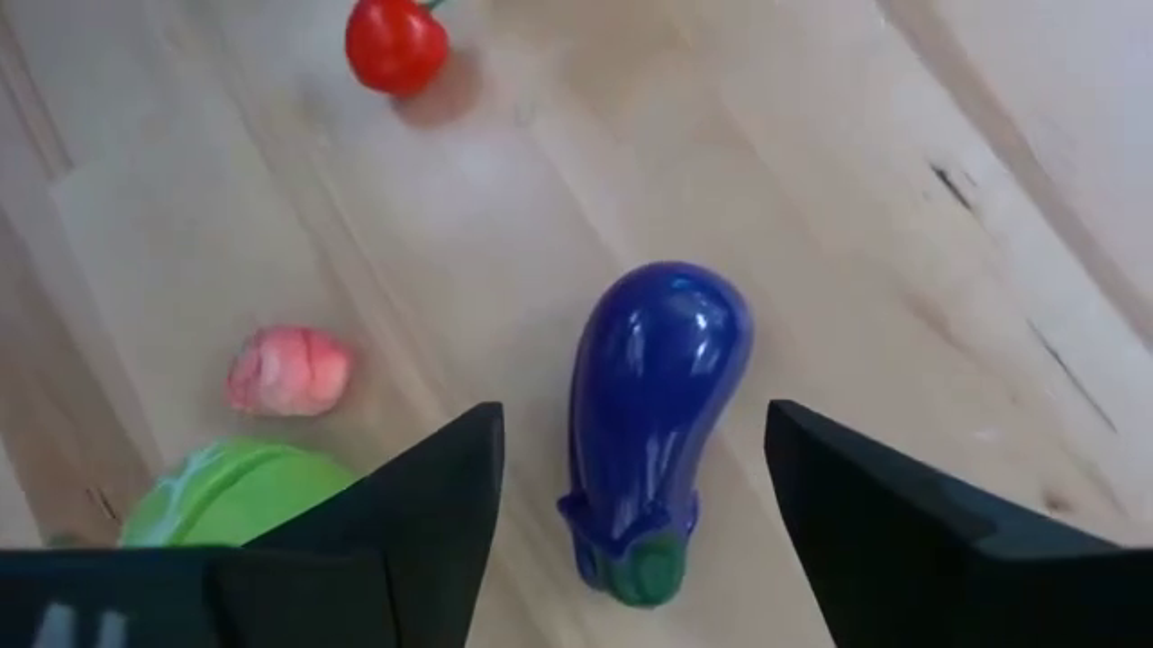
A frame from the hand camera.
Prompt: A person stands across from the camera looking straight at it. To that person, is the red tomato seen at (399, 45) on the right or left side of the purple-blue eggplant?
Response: right

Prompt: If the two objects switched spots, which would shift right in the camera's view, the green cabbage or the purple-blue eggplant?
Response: the green cabbage

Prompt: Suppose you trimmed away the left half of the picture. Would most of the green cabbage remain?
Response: no

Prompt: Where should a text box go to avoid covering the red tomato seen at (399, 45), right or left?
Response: right

